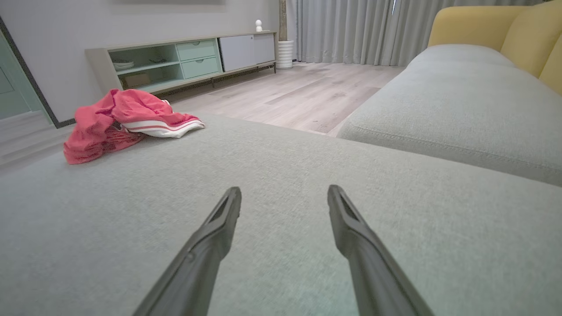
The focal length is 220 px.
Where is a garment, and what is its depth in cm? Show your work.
Position in the image: (129, 111)
Edges: (121, 91), (135, 143)
Apparent size = sqrt((135 - 121)^2 + (143 - 91)^2) = 54 px
Real size: about 9.3 cm
Distance from the camera = focal length * real size / apparent size = 220 * 9.3 / 54 = 37.9 cm
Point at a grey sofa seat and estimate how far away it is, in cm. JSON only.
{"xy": [465, 111], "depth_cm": 47.0}
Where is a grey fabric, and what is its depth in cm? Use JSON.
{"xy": [100, 217], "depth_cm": 22.7}
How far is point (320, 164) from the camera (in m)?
0.28
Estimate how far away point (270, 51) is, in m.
2.73
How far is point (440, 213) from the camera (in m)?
0.20
